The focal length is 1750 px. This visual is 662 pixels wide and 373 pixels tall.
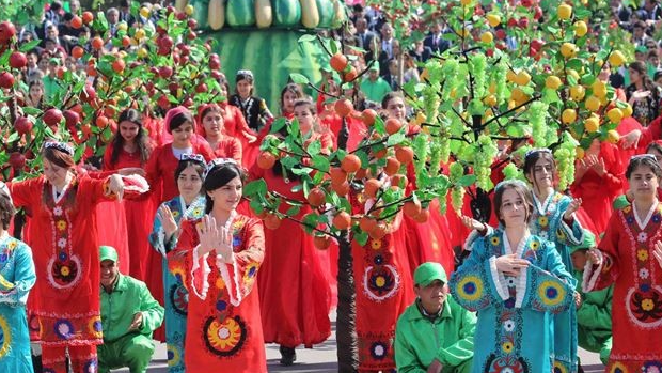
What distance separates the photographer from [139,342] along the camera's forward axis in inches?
370

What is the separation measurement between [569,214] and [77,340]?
2.45 meters

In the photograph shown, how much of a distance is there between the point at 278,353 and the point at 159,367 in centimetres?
82

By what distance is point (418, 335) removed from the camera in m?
8.03

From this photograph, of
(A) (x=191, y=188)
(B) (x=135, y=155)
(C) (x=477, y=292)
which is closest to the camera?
(C) (x=477, y=292)

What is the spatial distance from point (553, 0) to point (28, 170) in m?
5.42

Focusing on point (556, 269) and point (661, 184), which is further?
point (661, 184)

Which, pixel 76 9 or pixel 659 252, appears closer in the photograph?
pixel 659 252

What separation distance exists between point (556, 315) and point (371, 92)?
335 inches

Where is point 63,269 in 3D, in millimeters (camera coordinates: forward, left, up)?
(8527, 1307, -407)

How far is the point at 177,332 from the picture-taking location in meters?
8.79

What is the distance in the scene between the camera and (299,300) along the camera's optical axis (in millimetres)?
10242

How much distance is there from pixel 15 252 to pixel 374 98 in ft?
30.5

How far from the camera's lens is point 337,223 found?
7.63 metres

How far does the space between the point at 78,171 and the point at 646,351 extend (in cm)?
286

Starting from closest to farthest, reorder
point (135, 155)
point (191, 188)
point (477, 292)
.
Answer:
point (477, 292)
point (191, 188)
point (135, 155)

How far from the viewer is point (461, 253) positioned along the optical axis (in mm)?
7976

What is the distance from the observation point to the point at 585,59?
9.01 meters

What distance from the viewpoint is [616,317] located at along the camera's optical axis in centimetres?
827

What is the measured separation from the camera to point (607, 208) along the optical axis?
10289 mm

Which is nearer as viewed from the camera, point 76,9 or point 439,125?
point 439,125

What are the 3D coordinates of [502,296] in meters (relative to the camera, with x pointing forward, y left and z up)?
(7.05, -0.69, -0.44)

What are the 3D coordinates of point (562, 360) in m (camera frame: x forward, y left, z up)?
(7.96, -1.05, -0.79)
